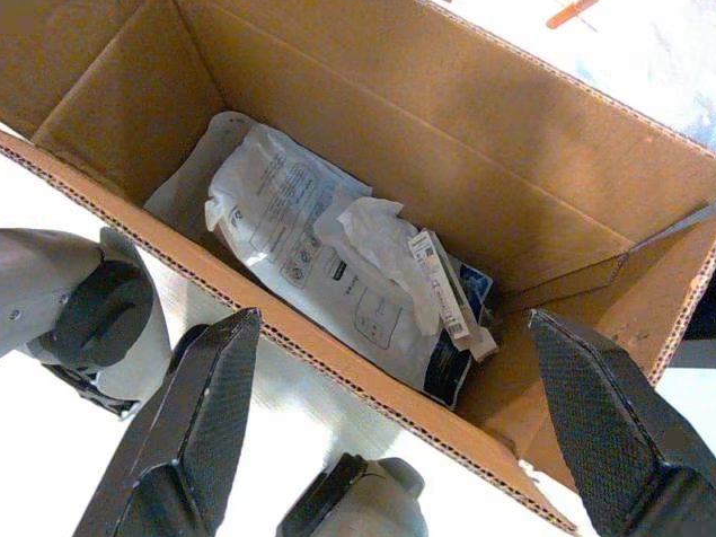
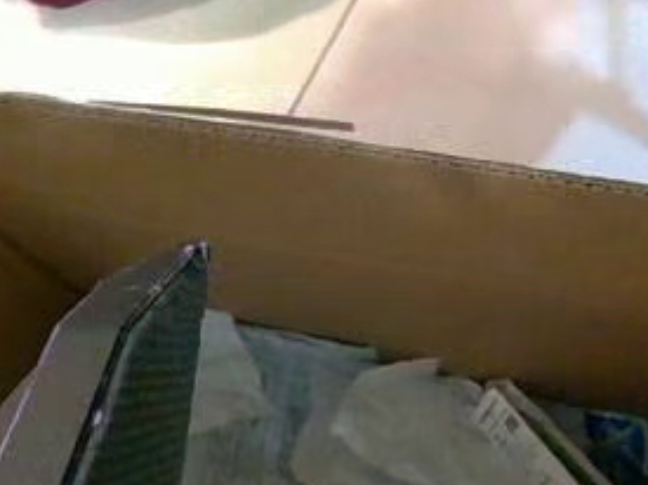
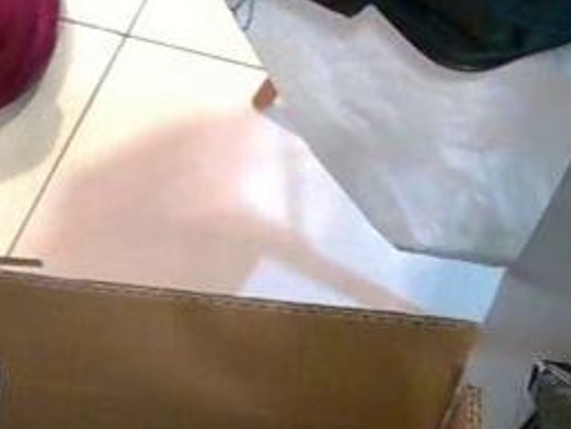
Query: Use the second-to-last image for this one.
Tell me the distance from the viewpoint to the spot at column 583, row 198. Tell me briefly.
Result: Estimated at 346 millimeters.
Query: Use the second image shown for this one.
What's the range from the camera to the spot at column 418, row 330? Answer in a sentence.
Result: I'd say 558 millimeters.
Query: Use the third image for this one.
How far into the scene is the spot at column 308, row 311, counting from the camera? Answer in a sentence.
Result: The spot at column 308, row 311 sits about 381 millimeters away.
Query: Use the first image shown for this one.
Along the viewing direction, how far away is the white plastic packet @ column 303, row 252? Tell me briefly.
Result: Depth: 481 millimeters.
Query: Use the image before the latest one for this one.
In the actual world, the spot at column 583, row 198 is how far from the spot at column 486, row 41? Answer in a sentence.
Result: My estimate is 560 millimeters.
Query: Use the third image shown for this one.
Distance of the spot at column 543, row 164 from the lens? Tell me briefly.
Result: 564 millimeters from the camera.
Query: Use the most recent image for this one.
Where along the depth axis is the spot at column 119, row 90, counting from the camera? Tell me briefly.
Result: Approximately 1005 millimeters.
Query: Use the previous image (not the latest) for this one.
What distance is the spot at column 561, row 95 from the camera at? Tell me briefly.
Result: Roughly 840 millimeters.
